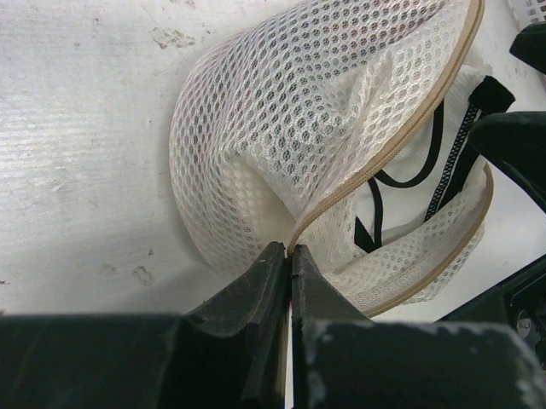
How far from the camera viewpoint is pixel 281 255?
0.414ft

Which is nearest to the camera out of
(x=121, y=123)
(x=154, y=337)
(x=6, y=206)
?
(x=154, y=337)

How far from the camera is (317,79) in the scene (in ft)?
0.442

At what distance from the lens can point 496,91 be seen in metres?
0.175

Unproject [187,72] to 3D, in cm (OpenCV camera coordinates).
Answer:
(-4.5, -7.1, 20.1)

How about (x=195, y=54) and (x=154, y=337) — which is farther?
(x=195, y=54)

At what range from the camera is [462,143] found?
19.9cm

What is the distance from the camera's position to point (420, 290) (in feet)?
0.583

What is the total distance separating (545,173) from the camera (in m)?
0.120

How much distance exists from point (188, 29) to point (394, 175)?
14.0 cm

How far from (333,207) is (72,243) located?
0.393ft

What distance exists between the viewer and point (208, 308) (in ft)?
0.271

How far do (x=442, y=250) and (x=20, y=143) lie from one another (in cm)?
20.6

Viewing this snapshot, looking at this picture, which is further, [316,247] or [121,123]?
[121,123]

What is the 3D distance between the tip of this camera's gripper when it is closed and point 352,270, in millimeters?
40

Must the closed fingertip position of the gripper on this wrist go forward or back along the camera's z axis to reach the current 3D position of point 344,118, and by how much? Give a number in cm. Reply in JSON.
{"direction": "back", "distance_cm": 2.1}

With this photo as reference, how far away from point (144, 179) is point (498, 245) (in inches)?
13.78

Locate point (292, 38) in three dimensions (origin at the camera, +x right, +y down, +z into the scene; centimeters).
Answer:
(0.8, -6.4, 14.2)

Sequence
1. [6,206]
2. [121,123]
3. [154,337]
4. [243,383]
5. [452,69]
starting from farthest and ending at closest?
1. [121,123]
2. [6,206]
3. [452,69]
4. [243,383]
5. [154,337]

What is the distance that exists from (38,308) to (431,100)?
18.3 centimetres

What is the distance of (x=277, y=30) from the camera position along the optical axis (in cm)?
14.6

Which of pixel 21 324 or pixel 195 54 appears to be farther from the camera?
pixel 195 54

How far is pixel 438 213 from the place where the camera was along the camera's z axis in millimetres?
204

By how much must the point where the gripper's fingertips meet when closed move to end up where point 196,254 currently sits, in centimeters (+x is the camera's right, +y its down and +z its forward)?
(-4.8, 0.8, 5.4)

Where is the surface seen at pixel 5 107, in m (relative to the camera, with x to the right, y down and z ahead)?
(-0.111, -0.040, 0.163)

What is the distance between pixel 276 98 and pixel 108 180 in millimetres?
95

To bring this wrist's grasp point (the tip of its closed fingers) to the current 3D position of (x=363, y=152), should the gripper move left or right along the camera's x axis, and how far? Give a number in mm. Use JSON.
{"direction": "right", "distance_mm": 25}
